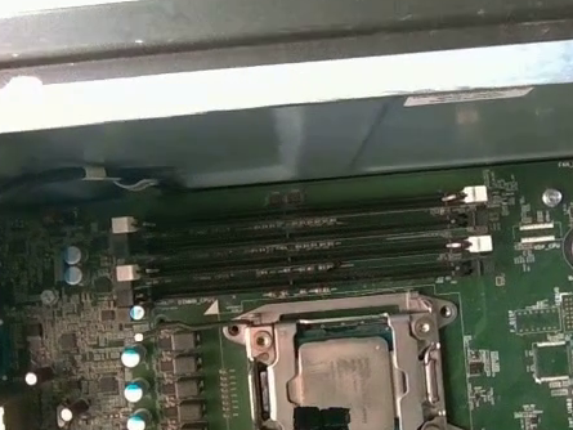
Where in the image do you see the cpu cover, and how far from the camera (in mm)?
(432, 363), 216 mm

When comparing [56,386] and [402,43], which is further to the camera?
[56,386]

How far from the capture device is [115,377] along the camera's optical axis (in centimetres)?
22.5

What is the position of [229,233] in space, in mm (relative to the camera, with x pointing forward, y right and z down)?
(228, -25, 8)

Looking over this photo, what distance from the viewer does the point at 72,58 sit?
0.266 ft

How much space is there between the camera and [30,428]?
218mm

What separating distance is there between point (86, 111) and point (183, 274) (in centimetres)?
15.2

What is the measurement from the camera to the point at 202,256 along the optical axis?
22.7 centimetres

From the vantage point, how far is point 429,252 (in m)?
0.224

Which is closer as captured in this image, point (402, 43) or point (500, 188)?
point (402, 43)

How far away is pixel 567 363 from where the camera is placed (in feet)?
0.728

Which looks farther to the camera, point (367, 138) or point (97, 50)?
point (367, 138)

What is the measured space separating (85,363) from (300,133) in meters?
0.148

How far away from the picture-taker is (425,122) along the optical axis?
0.492ft

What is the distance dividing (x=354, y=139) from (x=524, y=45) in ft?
0.273

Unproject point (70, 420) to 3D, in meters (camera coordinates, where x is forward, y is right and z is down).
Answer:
(0.217, -0.094, 0.089)

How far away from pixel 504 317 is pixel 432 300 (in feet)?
0.109

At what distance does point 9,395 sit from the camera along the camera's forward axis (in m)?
0.207
